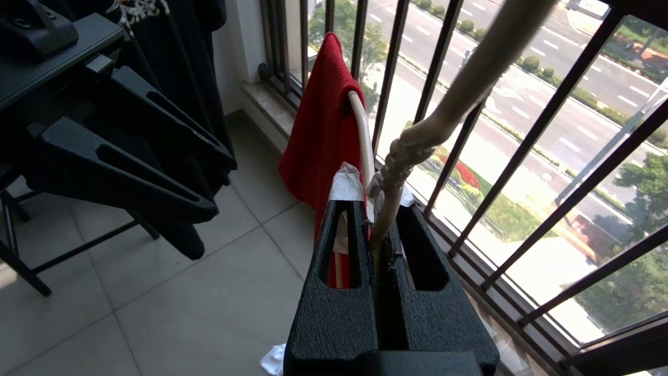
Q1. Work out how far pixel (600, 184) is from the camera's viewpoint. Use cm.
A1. 64.8

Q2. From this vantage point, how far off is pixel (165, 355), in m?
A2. 1.194

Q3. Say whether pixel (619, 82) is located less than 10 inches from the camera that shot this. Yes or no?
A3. No.

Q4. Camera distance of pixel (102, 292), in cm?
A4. 131.3

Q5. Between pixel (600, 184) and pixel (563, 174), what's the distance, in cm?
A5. 6.8

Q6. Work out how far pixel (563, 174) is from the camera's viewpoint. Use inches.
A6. 27.7

